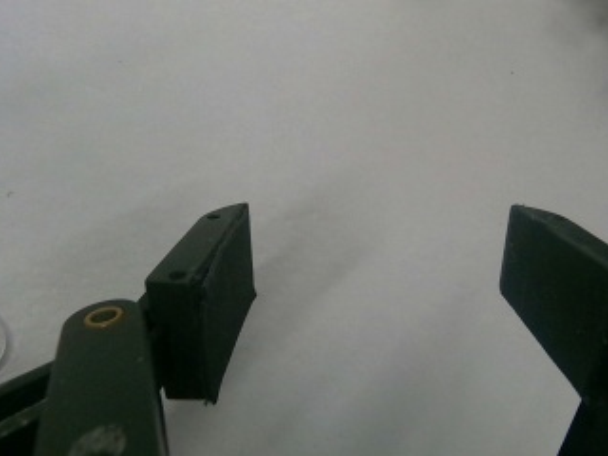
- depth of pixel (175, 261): 76 mm
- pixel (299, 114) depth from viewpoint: 166 mm
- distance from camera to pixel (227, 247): 84 mm
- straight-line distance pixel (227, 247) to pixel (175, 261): 11 mm
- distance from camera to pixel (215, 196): 144 mm
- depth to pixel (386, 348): 141 mm
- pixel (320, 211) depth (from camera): 153 mm
